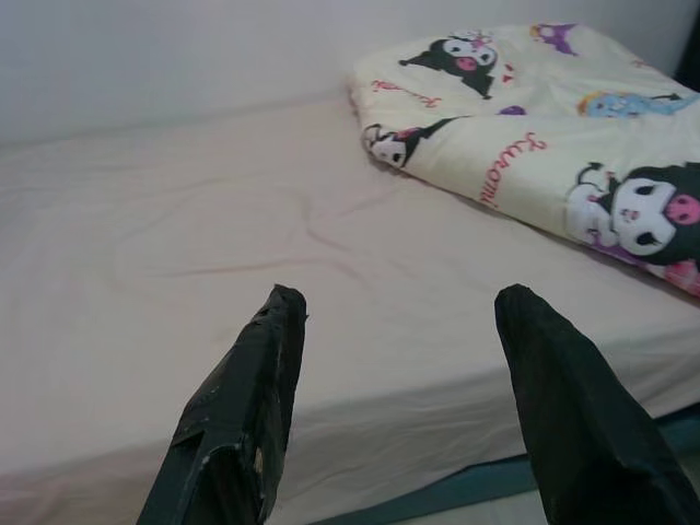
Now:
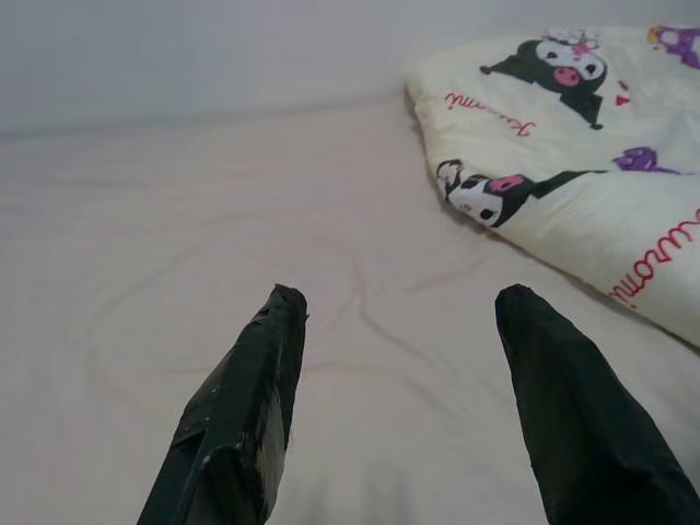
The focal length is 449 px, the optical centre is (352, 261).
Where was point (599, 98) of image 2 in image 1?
[491, 78]
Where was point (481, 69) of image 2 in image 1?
[400, 62]
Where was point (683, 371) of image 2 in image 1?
[523, 240]
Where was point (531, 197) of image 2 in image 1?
[421, 138]
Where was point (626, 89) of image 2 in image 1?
[511, 70]
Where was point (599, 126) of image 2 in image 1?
[489, 97]
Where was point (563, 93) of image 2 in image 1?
[464, 76]
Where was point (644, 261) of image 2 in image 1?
[494, 169]
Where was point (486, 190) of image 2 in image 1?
[394, 139]
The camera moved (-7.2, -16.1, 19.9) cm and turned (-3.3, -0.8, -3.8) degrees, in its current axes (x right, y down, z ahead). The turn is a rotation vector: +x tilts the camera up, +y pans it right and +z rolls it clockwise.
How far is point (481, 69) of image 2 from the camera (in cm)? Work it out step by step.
Match in image 1: (400, 62)
Lens distortion: small
With the camera's turn undone = (400, 62) rotated by (3.3, 0.8, 3.8) degrees = (422, 34)
Parallax in x = 422 − 481 = -59 px
Pixels from centre = 422 − 352 = 70 px
Depth = (focal length × move right − pixels from centre × move ahead) ÷ parallax = (449 × (-7.2) − 70 × 19.9) ÷ (-59) = (-3232.8 − 1393) ÷ (-59) = -4625.8 ÷ (-59) = 78.4 cm
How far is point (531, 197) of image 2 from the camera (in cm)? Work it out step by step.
Match in image 1: (421, 138)
Lens distortion: small
With the camera's turn undone = (421, 138) rotated by (3.3, 0.8, 3.8) degrees = (438, 115)
Parallax in x = 438 − 531 = -93 px
Pixels from centre = 438 − 352 = 86 px
Depth = (focal length × move right − pixels from centre × move ahead) ÷ parallax = (449 × (-7.2) − 86 × 19.9) ÷ (-93) = (-3232.8 − 1711.4) ÷ (-93) = -4944.2 ÷ (-93) = 53.2 cm
